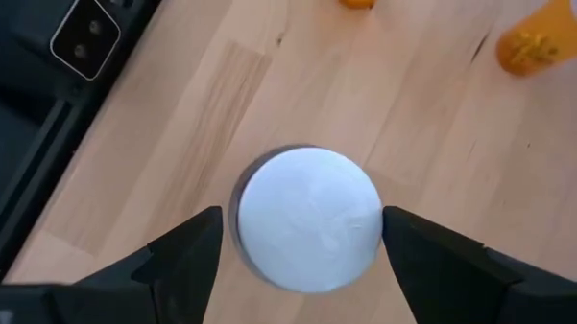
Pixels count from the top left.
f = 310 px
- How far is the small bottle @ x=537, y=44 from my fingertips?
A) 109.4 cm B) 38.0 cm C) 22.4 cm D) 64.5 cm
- C)
